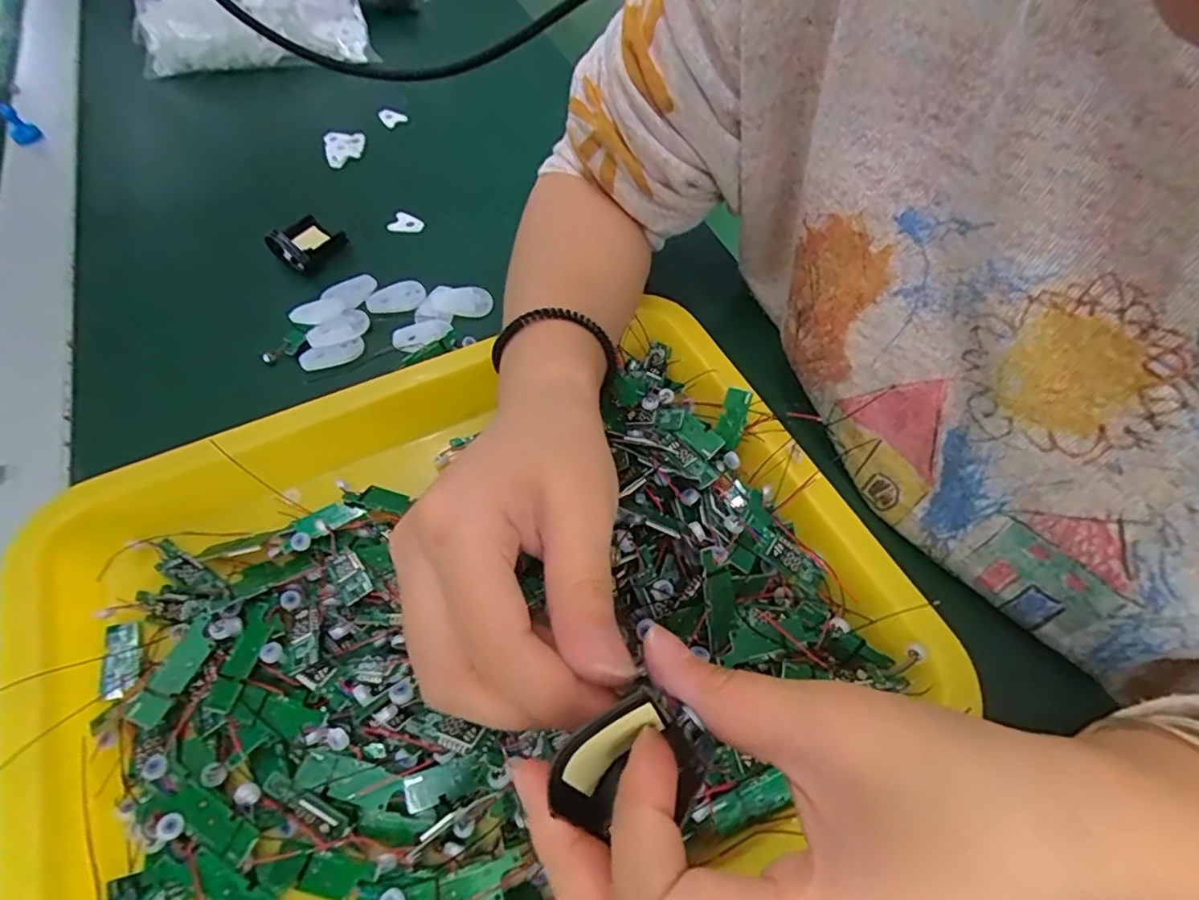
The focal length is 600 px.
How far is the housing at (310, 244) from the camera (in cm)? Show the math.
Edge pixels: (298, 272), (344, 232)
Physical size ≈ 4.0 cm
Apparent size = √((344 − 298)² + (272 − 232)²) = 61 px
Depth = focal length × physical size ÷ apparent size = 600 × 4.0 ÷ 61 = 39.3 cm
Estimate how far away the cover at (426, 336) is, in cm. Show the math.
Edge pixels: (392, 346), (450, 323)
Physical size ≈ 3.7 cm
Apparent size = √((450 − 392)² + (346 − 323)²) = 62 px
Depth = focal length × physical size ÷ apparent size = 600 × 3.7 ÷ 62 = 35.8 cm
